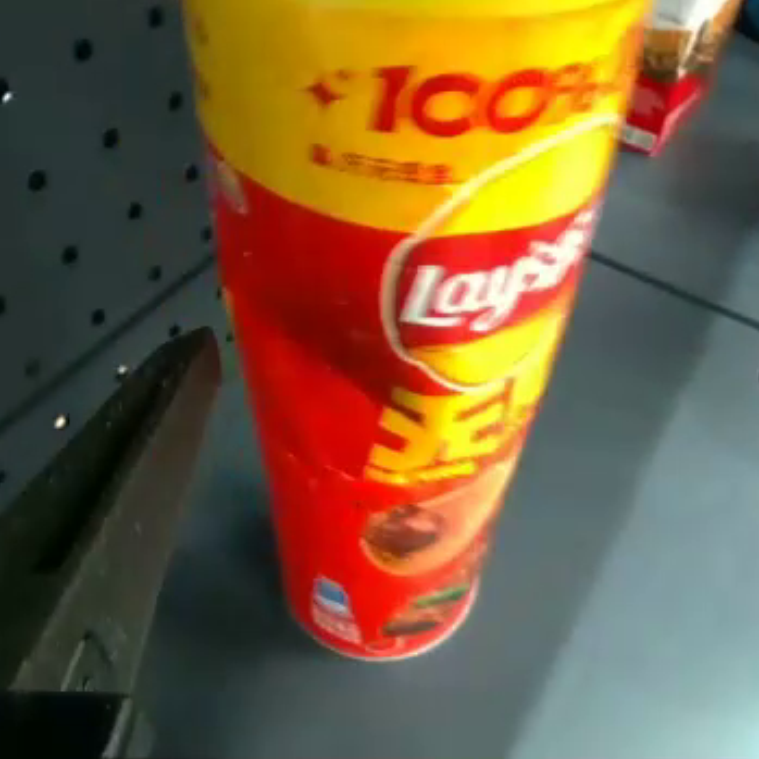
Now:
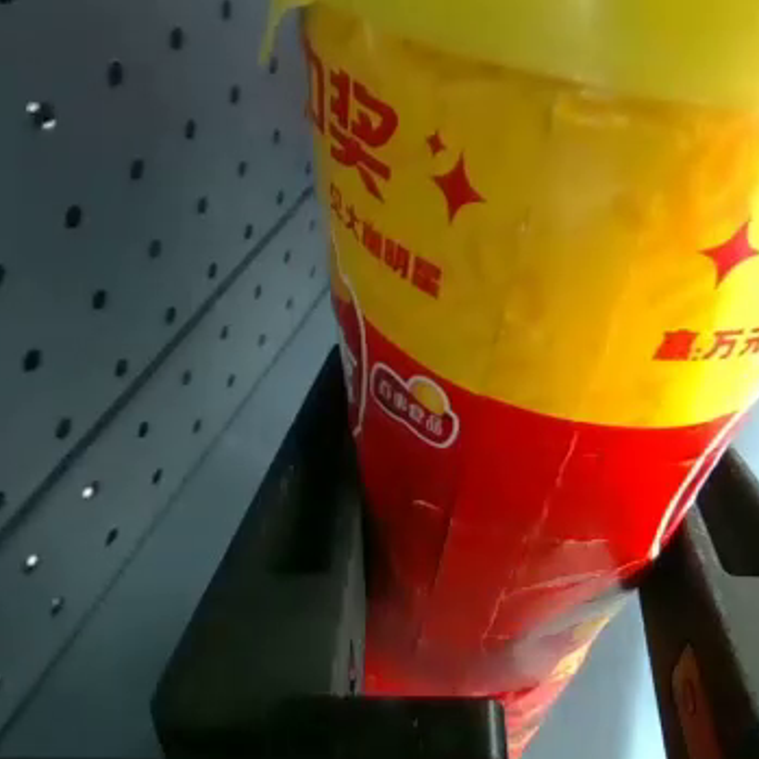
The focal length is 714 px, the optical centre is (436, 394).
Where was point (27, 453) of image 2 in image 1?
[125, 285]
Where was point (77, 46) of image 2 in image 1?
out of view
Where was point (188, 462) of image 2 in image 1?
hidden
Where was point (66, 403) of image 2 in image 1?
[159, 252]
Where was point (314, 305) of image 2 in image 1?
hidden
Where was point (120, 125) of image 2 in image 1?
hidden
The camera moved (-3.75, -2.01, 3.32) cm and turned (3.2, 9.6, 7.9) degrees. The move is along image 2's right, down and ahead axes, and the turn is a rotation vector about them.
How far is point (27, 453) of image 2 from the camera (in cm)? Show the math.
In image 1: (125, 285)
Lens distortion: small
Without the rotation = (125, 285) rotated by (-3.2, -9.6, -7.9) degrees = (-38, 373)
Shift in y = 373 - 453 = -80 px
Pixels from centre = 373 - 394 = -21 px
Depth = (focal length * move down - pixels from centre * move ahead) / shift = (714 * (-2.01) - (-21) * 3.32) / (-80) = (-1435.14 - (-69.72)) / (-80) = -1365.42 / (-80) = 17.1 cm
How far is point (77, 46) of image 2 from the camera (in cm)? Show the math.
In image 1: out of view, so can't triangulate
Depth ~ 14.7 cm
